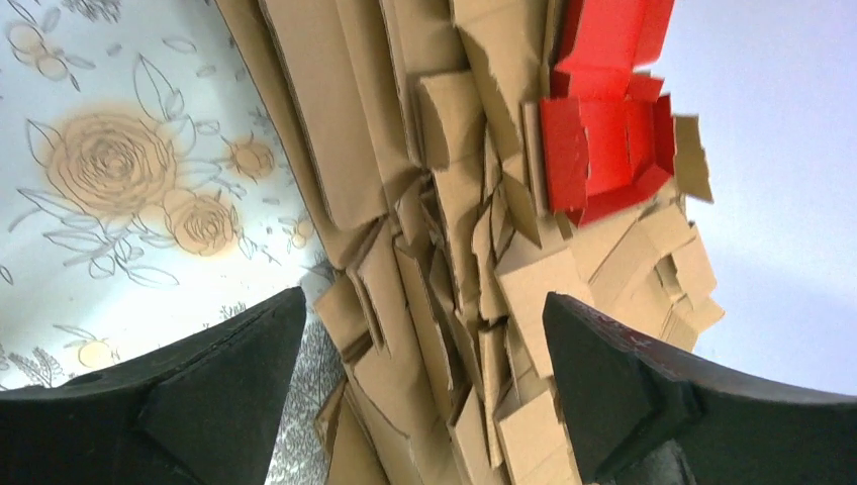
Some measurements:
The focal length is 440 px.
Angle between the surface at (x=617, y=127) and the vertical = 76 deg
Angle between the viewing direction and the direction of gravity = 45 deg
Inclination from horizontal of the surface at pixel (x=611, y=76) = 20 deg
